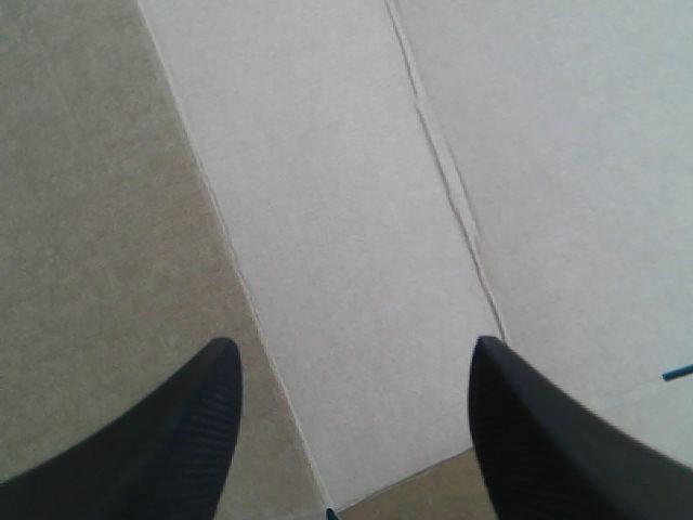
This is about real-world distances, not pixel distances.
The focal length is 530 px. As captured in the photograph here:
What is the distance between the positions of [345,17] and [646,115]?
0.456 feet

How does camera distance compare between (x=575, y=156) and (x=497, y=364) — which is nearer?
(x=497, y=364)

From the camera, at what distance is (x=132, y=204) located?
0.845ft

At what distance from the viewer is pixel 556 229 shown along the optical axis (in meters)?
0.242

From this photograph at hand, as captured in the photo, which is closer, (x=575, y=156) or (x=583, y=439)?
(x=583, y=439)

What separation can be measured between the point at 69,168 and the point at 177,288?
0.253ft

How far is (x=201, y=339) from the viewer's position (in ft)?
0.851

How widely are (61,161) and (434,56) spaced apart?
7.21 inches

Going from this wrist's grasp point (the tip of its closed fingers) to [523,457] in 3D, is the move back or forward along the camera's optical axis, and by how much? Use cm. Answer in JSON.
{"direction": "back", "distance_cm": 3.2}

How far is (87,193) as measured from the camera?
0.259m

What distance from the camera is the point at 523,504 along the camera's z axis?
9.1cm

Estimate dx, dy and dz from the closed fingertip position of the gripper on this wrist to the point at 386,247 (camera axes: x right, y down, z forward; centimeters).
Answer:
(1.8, -2.6, 12.6)

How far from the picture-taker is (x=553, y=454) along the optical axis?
3.04 inches

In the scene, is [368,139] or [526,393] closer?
[526,393]

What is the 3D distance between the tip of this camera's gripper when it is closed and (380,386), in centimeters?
13.8

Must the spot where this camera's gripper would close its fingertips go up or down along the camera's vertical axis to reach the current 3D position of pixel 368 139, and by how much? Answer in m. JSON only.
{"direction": "up", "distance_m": 0.076}

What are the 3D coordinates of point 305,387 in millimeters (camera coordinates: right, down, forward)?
(-19, 73, 257)

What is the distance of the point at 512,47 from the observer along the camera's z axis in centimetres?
23.8

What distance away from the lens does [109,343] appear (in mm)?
264

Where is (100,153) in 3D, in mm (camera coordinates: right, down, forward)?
(-117, -39, 257)

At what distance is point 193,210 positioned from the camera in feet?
0.837

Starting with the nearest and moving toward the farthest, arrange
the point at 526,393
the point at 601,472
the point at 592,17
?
the point at 601,472
the point at 526,393
the point at 592,17

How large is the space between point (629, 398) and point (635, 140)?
116mm

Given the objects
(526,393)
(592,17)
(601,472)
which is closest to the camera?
(601,472)

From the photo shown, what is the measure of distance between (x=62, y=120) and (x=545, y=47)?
0.226m

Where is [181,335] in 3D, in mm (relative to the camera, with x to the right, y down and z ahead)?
(-79, 49, 260)

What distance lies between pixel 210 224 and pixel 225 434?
15.7 cm
